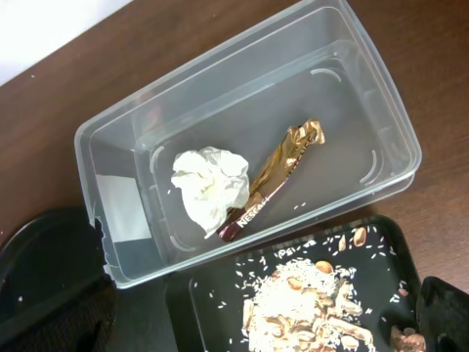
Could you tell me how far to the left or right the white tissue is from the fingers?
left: 2.4 inches

